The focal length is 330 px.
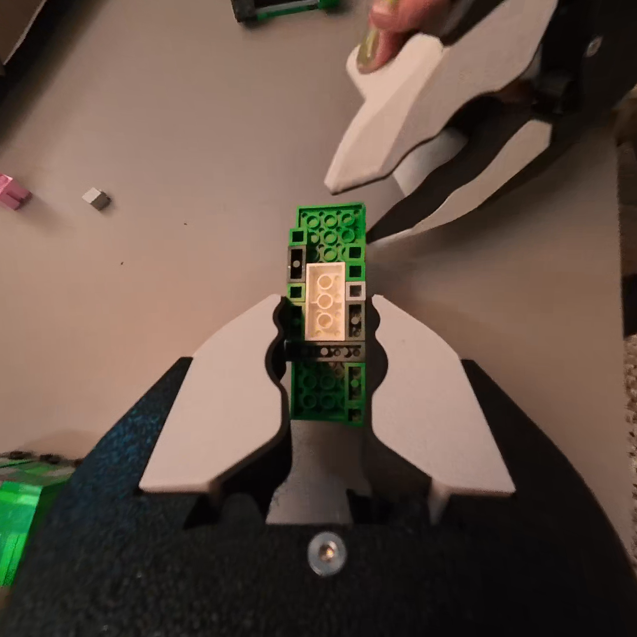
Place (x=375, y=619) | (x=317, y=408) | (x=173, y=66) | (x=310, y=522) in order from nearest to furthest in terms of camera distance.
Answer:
(x=375, y=619) < (x=317, y=408) < (x=310, y=522) < (x=173, y=66)

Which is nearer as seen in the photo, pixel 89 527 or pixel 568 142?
pixel 89 527

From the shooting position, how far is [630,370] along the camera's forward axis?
0.734 feet

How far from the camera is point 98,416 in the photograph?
17.9cm

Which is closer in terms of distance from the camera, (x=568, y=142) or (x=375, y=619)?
(x=375, y=619)

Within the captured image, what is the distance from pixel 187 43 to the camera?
10.29 inches

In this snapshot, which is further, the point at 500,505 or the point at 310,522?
the point at 310,522

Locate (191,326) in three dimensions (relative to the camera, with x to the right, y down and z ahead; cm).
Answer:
(-7.3, 0.5, 19.2)

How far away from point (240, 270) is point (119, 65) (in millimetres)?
201

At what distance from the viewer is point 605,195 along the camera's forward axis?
0.676ft

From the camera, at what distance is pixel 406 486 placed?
67 millimetres

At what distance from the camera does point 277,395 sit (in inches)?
3.20

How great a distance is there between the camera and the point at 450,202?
14.7 cm

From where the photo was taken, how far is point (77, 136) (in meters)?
0.24

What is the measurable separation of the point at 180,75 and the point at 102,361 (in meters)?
0.22

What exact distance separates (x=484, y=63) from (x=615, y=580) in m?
0.14

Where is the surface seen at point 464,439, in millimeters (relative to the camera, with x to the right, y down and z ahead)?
(31, 26, 70)

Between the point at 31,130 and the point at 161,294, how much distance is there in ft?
0.55

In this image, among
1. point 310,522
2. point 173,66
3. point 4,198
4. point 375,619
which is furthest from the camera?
point 173,66

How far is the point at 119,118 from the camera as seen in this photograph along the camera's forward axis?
0.792 ft

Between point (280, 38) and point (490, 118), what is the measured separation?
0.663 ft

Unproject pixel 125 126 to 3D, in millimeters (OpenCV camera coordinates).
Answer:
(-137, -135, 239)

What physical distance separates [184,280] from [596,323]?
0.24 m
